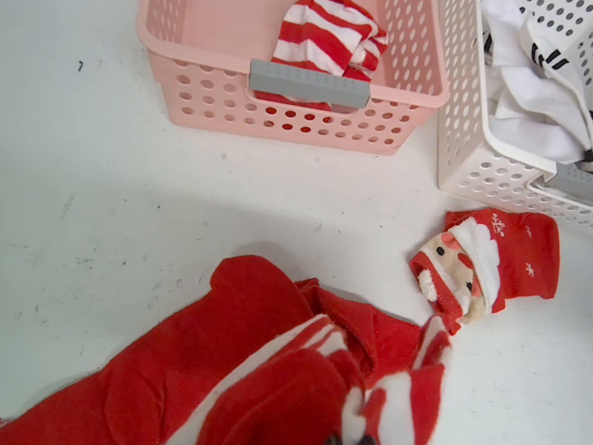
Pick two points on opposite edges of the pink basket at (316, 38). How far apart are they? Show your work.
Actual span: about 21.5 cm
Edges: (140, 38), (440, 38)
Span in pixels = 440 - 140 = 300 px
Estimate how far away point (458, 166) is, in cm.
31.2
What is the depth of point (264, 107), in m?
0.271
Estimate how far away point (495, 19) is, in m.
0.402
